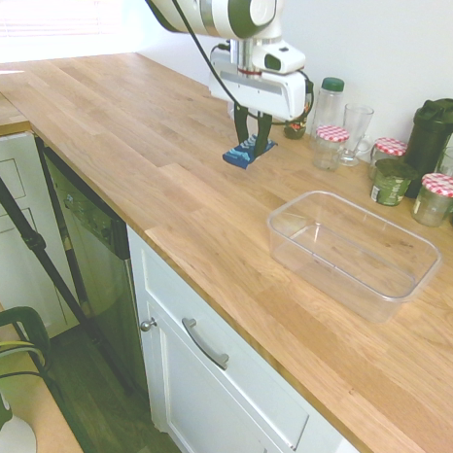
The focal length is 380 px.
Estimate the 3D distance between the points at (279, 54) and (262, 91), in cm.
7.4
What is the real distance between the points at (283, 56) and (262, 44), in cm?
3.9
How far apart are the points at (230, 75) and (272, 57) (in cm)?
11.5
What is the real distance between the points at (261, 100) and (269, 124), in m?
0.055
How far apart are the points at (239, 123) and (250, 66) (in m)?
0.129
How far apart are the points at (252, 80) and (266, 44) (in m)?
0.073
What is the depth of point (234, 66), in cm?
66.6
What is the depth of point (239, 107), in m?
0.712
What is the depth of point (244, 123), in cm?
72.8
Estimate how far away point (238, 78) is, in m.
0.676
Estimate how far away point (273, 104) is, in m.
0.652
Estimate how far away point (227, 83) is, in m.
0.693
